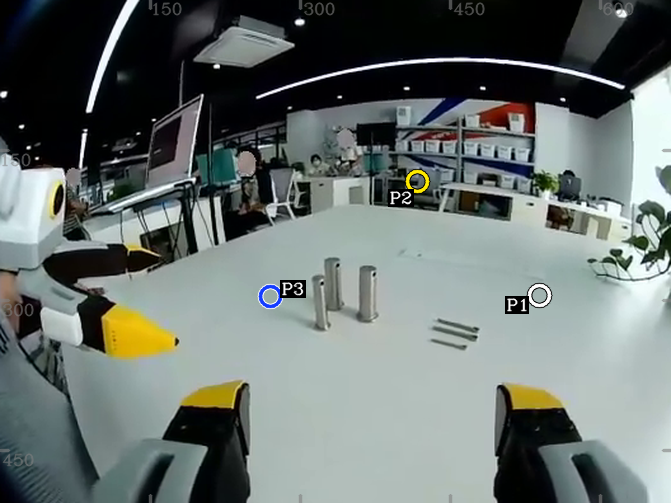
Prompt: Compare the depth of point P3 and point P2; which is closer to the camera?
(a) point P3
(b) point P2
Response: a

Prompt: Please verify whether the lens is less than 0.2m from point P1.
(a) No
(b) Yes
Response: a

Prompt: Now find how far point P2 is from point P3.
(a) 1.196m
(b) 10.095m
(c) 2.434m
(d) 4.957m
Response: d

